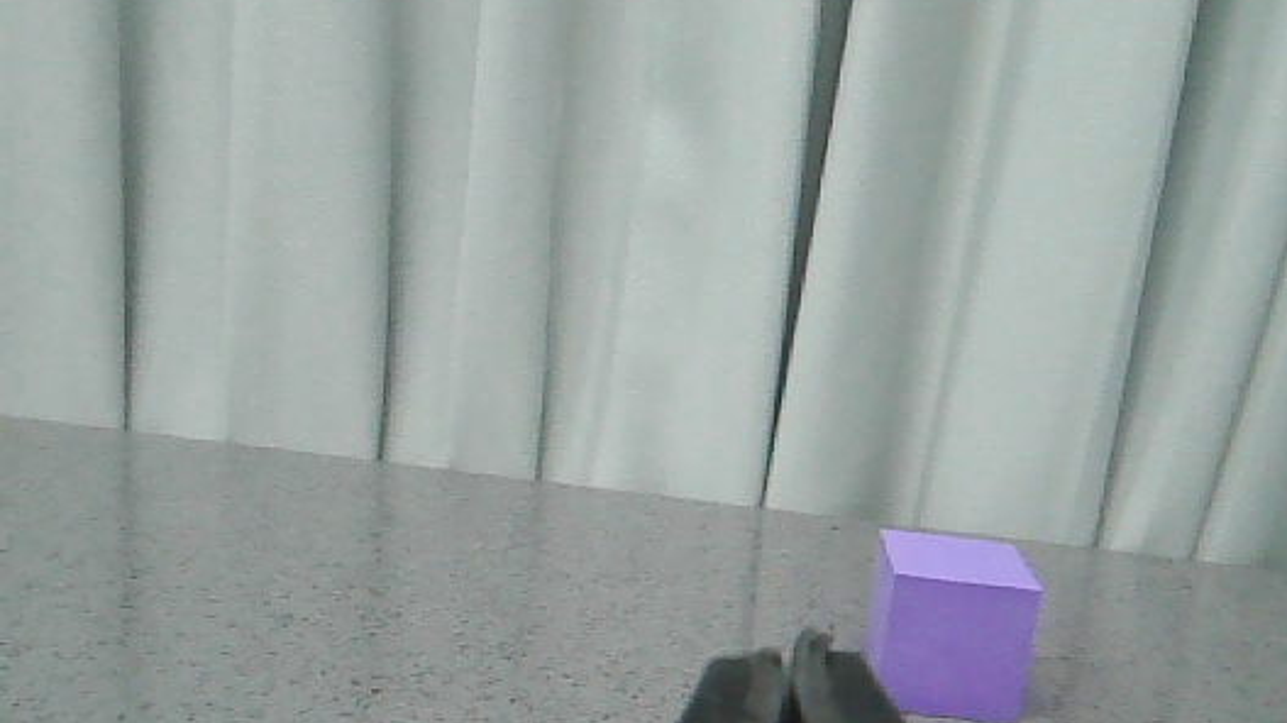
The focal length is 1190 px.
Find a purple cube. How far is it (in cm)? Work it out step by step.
Position in the image: (958, 602)
Opposite edges: (942, 713), (964, 539)
Span in the image = sqrt((964 - 942)^2 + (713 - 539)^2) = 175 px
Physical span ≈ 7.7 cm
Depth = focal length * physical span / span in the image = 1190 * 7.7 / 175 = 52.4 cm
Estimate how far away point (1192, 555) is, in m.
0.77
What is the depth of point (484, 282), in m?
0.72
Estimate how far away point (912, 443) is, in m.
0.77
